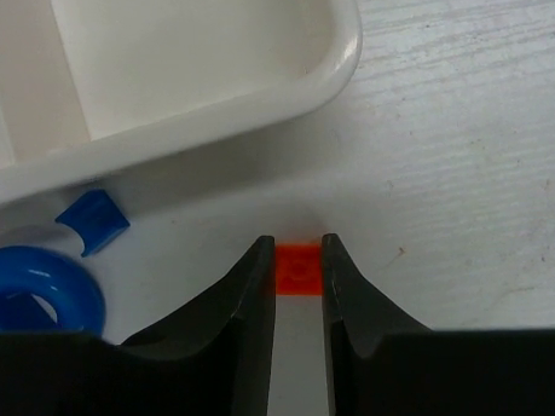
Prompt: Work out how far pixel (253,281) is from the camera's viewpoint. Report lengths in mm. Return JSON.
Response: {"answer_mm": 105}

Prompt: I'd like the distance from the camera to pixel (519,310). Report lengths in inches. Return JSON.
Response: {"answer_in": 5.8}

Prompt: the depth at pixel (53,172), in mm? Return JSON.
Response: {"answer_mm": 101}

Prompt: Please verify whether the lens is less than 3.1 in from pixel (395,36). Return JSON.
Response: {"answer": false}

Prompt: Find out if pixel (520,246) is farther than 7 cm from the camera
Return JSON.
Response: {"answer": true}

